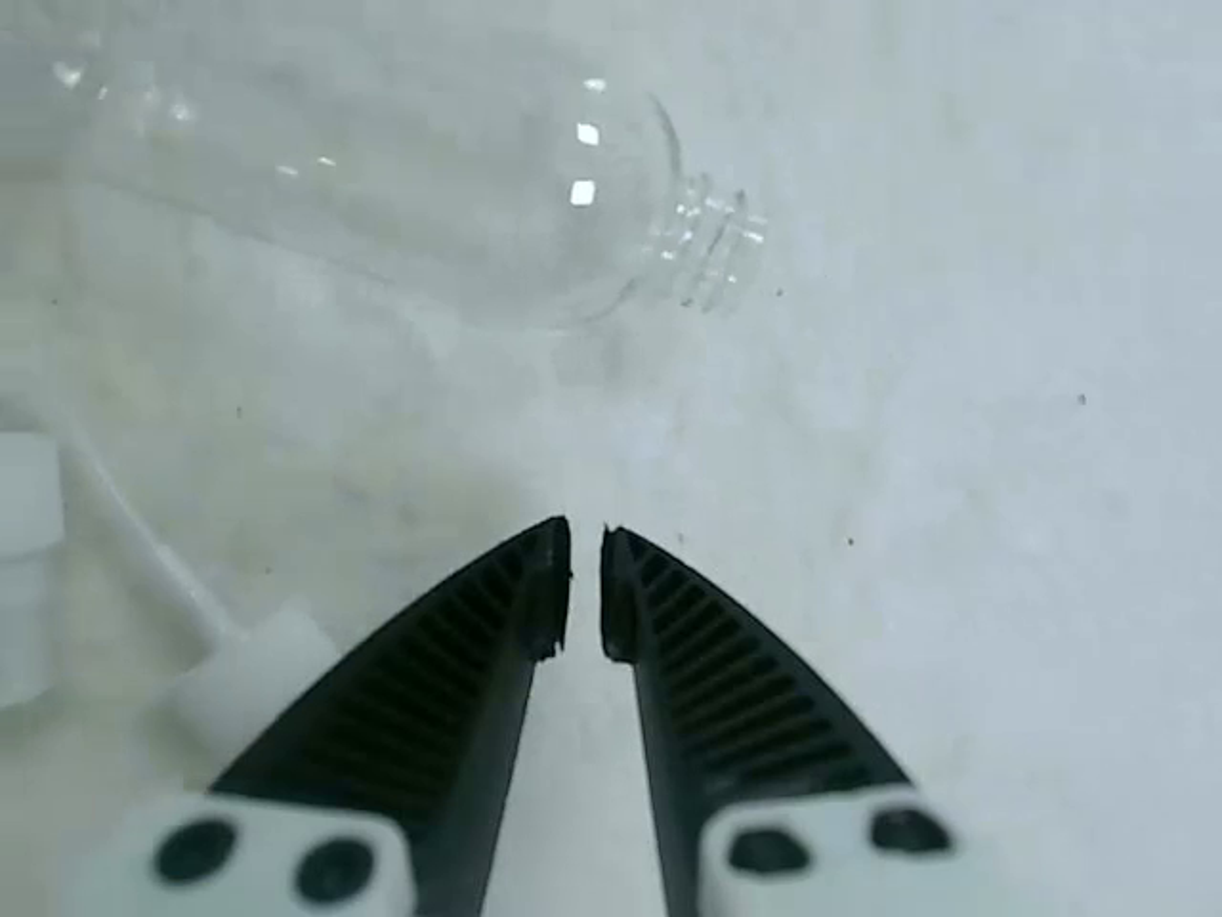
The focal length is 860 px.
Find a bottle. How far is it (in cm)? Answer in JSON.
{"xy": [503, 182], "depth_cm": 15.7}
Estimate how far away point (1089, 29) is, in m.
0.175
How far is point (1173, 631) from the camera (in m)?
0.166
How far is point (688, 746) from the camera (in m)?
0.092
